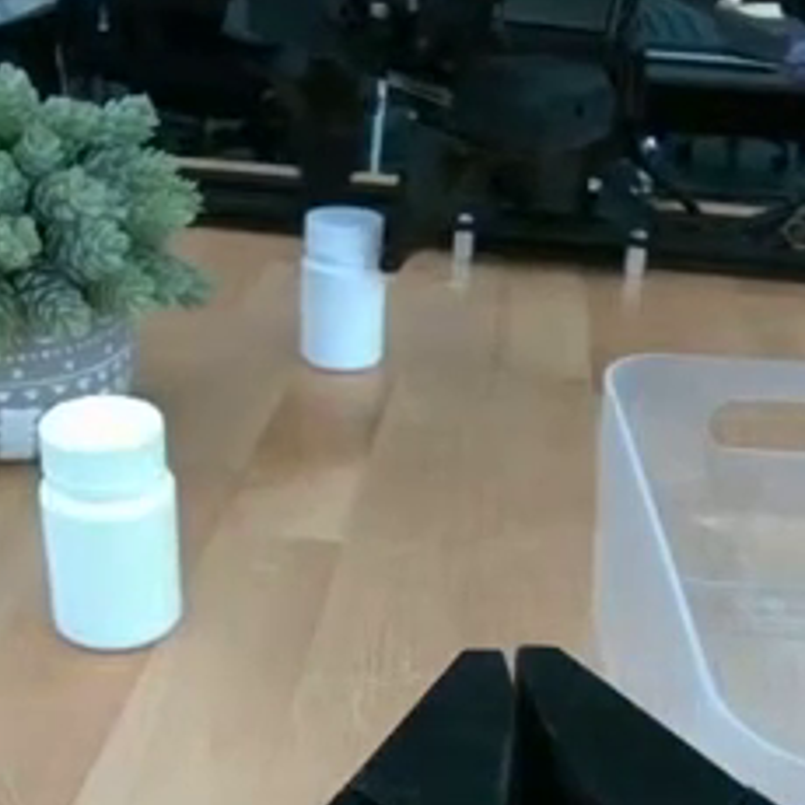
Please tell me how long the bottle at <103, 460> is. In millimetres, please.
79 mm

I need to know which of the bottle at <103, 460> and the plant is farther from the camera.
The plant

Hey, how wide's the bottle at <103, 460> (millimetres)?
40 mm

